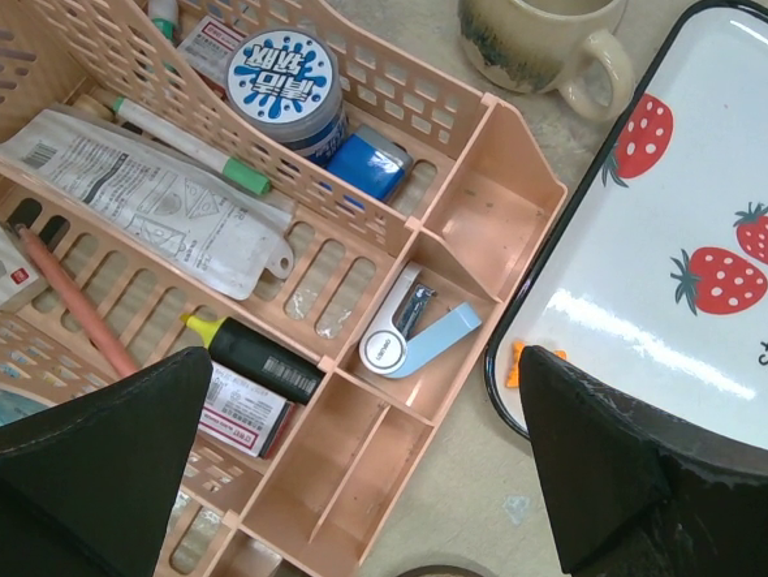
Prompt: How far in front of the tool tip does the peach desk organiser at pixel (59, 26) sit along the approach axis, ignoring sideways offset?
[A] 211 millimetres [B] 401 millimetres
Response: [A]

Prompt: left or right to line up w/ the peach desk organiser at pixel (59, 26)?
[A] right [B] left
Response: [B]

